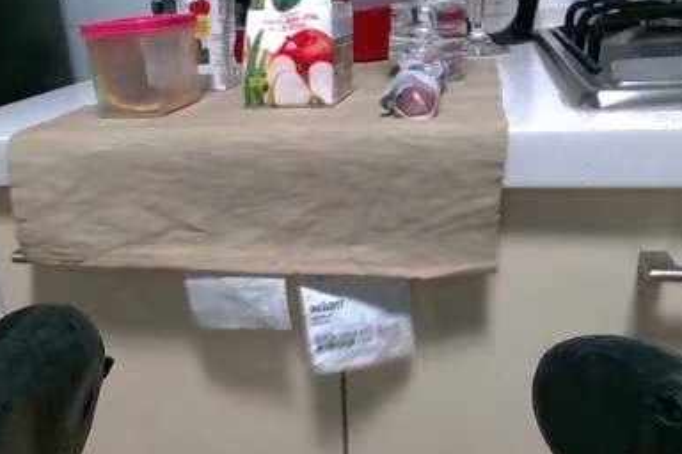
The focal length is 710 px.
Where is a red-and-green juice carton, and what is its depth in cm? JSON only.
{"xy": [301, 16], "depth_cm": 49.0}
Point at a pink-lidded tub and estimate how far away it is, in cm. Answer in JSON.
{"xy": [142, 59], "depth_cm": 49.7}
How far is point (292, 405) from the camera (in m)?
0.548
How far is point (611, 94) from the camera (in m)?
0.437
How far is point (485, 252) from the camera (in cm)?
42.9
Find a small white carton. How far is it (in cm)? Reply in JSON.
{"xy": [210, 16], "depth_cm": 59.7}
